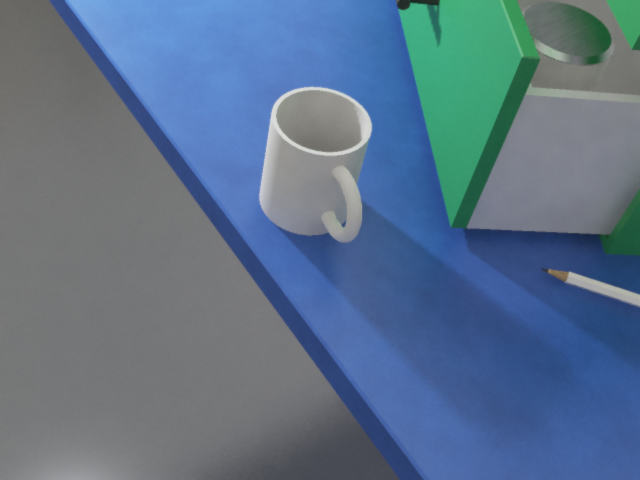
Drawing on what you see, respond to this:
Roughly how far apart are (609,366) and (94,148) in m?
1.240

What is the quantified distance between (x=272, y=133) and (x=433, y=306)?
0.162m

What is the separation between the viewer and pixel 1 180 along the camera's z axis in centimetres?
151.4

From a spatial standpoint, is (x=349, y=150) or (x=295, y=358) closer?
(x=349, y=150)

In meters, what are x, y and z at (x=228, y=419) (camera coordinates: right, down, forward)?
(-0.140, 0.274, 1.276)

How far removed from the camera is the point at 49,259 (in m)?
1.417

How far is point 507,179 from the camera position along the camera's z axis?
1.911ft

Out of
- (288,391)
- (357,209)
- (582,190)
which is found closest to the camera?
(357,209)

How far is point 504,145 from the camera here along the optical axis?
0.557 meters

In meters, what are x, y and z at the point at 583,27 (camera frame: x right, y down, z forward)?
(0.194, -0.156, 0.613)

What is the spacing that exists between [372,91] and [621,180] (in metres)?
0.228

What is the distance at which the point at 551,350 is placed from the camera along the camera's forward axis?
56.7 centimetres

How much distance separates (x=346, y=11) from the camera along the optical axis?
0.791 metres

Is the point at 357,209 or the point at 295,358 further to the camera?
the point at 295,358

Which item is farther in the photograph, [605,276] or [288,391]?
[288,391]

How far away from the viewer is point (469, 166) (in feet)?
1.904

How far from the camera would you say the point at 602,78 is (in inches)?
28.71

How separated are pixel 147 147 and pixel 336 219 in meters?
1.113

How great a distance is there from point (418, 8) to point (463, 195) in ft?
0.707

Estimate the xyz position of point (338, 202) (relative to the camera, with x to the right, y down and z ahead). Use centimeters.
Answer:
(1.3, -2.6, 58.3)

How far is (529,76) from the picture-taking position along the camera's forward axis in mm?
510

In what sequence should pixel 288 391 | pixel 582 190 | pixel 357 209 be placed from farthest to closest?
1. pixel 288 391
2. pixel 582 190
3. pixel 357 209

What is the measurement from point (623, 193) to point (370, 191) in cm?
18.4
